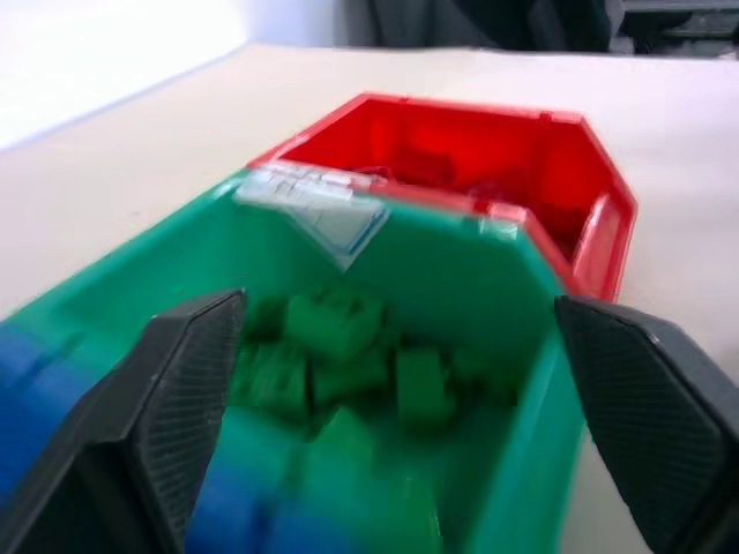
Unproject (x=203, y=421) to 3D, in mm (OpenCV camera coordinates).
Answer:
(-28, 24, 77)

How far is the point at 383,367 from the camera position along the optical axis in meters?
0.20

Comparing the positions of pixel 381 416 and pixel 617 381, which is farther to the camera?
pixel 381 416

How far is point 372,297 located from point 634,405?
0.15m

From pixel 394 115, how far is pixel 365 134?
0.02m

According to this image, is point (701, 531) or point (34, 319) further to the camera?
point (34, 319)

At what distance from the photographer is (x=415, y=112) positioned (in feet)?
0.96

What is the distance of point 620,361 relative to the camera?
0.07 metres

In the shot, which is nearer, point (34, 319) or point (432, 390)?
point (34, 319)

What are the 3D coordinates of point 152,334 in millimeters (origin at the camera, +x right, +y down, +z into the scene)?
(-35, 9, 73)

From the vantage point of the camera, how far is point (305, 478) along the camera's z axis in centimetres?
10.0

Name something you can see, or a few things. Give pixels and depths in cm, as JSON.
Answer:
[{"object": "pale label", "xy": [312, 208], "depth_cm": 20.4}]

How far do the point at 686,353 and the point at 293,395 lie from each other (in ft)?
0.47

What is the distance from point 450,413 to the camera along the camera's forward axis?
18.0 cm

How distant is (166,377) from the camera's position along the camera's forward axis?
6.4 cm

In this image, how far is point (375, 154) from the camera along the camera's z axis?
31.5cm

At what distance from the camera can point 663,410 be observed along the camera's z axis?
65 millimetres
